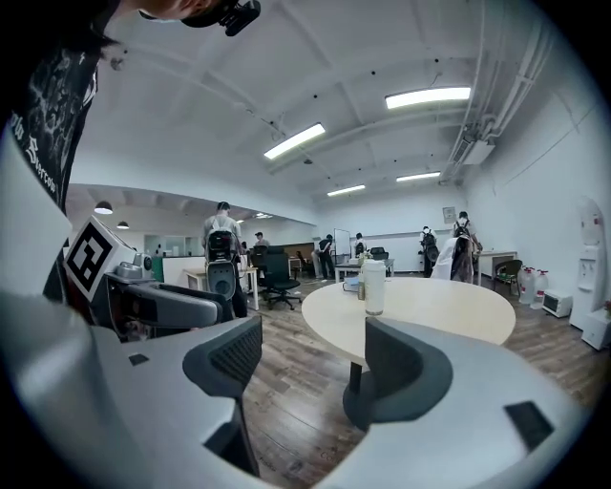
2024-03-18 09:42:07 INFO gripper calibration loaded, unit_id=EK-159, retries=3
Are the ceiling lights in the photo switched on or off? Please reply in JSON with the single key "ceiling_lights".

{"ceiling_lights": "on"}

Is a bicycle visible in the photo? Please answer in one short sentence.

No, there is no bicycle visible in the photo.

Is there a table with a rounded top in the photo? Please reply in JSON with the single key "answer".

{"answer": "yes"}

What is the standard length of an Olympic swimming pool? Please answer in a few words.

50 metres

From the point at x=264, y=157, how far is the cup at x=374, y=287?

14.1 ft

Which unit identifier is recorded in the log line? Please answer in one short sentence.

The recorded unit identifier is EK-159.

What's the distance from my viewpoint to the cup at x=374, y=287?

1.6 ft

